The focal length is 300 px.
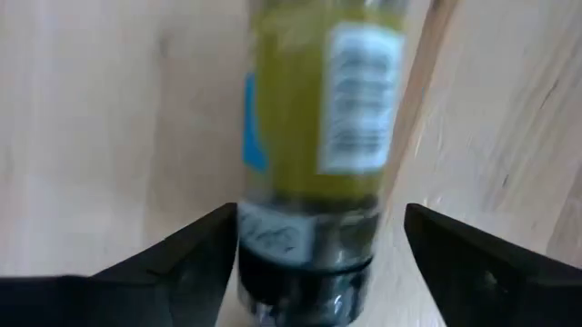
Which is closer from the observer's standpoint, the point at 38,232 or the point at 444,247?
the point at 444,247

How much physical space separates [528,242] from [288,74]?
0.447 feet

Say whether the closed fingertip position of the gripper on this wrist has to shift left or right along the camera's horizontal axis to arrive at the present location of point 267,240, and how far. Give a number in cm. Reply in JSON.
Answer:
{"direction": "left", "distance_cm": 1.9}

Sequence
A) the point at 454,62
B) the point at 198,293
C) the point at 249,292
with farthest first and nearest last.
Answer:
the point at 454,62 > the point at 249,292 > the point at 198,293

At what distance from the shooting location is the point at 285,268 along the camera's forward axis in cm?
8.5

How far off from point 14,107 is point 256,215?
9.7 cm

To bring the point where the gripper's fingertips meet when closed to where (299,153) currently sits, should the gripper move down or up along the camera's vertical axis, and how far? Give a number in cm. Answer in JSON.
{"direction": "up", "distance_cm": 2.2}

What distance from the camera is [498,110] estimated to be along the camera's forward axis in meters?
0.120

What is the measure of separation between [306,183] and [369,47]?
3.9cm

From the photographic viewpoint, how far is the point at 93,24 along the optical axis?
0.100 metres

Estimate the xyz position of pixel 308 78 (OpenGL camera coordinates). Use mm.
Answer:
(3, 22, -75)

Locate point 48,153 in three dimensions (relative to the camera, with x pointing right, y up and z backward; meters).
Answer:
(-0.091, 0.004, -0.107)

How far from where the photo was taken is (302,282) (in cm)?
8.6

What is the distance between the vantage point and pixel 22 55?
100 millimetres

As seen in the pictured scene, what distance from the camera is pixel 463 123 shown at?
120mm

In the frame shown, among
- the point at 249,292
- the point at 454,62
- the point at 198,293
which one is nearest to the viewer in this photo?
the point at 198,293

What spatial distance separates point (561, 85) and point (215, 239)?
0.147 m

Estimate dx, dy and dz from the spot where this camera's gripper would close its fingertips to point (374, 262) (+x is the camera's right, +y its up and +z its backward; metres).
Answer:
(0.023, -0.024, -0.019)

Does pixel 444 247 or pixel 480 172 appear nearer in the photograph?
pixel 444 247

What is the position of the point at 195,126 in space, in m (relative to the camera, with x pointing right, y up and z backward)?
(-0.038, 0.014, -0.110)

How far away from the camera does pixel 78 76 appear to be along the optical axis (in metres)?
0.103

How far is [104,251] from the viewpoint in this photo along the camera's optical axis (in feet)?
0.381

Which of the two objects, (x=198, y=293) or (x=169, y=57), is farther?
(x=169, y=57)

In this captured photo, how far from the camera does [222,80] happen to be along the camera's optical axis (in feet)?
0.354

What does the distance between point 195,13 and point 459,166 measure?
119 mm

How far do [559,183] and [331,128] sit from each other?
0.394 feet

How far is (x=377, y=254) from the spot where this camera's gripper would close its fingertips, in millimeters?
37
